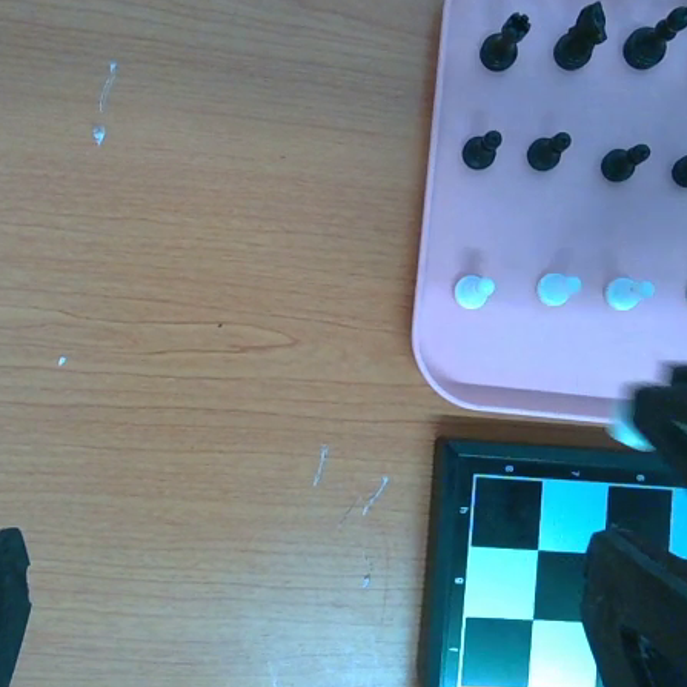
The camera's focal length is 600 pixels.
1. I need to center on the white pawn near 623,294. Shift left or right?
right
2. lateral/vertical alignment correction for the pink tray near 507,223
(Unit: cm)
right 9.7 / up 0.5
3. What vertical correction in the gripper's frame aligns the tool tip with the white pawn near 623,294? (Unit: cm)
down 2.4
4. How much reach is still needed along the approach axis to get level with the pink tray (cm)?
21.7
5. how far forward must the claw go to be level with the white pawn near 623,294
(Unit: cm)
19.9
